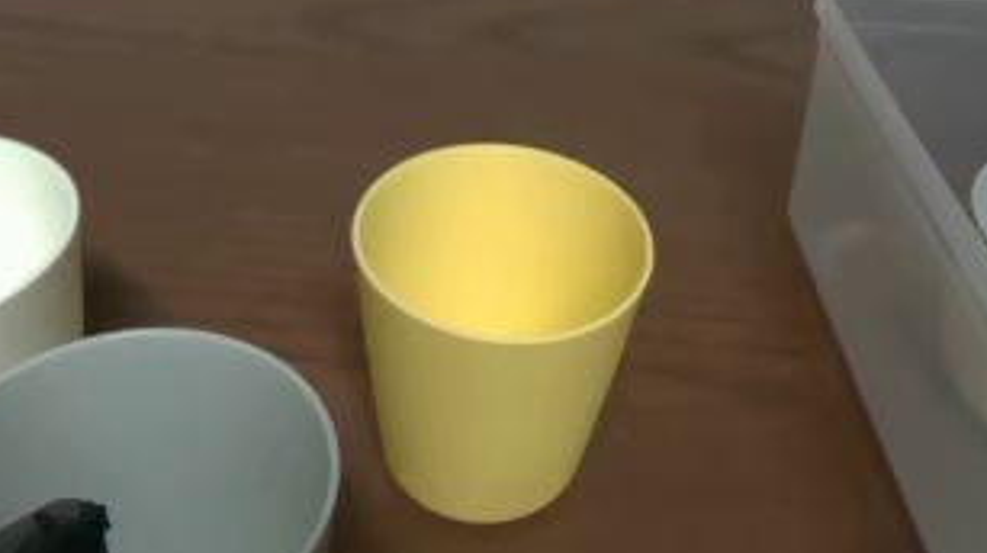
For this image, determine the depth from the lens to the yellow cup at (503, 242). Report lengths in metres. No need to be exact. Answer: The yellow cup at (503, 242) appears at a camera distance of 0.30 metres.
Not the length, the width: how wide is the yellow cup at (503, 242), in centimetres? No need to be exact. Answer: The estimated width of the yellow cup at (503, 242) is 6 centimetres.
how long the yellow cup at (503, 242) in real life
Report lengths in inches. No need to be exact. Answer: The length of the yellow cup at (503, 242) is about 4 inches.
